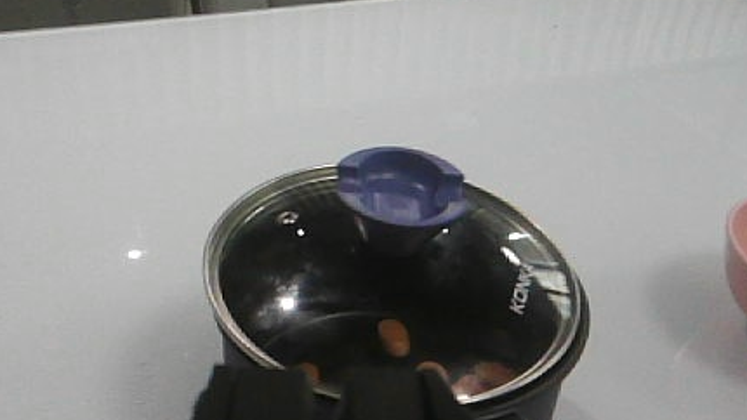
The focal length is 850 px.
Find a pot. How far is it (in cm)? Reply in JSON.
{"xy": [332, 231], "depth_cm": 45.9}
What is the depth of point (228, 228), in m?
0.413
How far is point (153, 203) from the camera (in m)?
0.597
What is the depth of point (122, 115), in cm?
70.5
